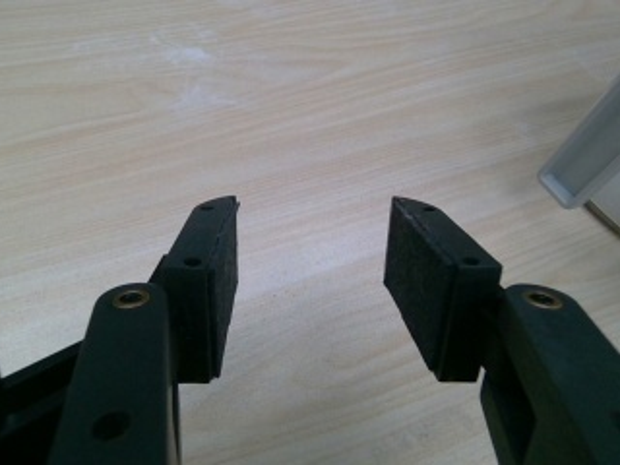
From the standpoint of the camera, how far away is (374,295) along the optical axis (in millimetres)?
171

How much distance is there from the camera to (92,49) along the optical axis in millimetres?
242

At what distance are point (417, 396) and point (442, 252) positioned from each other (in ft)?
0.278

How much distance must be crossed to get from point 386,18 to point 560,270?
0.211 meters

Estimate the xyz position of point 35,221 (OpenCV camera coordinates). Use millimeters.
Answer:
(-116, -5, 170)

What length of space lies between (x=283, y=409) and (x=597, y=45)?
341 mm

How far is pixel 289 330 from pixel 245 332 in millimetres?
17

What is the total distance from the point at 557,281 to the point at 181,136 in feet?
0.612

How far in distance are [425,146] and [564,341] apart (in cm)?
17.5

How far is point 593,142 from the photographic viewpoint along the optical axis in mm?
166

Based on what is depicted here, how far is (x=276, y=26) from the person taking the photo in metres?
0.279

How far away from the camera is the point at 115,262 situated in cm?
16.4

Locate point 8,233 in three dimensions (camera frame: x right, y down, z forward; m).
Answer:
(-0.124, 0.000, 0.165)

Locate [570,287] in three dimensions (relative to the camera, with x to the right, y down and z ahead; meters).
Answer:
(0.111, 0.024, 0.185)

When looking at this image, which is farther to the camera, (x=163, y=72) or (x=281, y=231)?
(x=163, y=72)

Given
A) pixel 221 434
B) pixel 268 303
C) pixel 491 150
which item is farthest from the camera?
pixel 491 150

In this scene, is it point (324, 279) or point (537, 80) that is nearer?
point (324, 279)

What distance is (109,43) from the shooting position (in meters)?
0.246

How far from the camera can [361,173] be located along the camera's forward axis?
8.25 inches

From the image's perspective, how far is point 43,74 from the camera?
0.224 meters

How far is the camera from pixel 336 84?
24.9 cm

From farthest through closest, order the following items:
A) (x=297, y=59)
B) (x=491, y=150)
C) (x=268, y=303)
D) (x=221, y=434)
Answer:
(x=297, y=59) → (x=491, y=150) → (x=268, y=303) → (x=221, y=434)

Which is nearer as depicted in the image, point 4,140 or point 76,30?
point 4,140
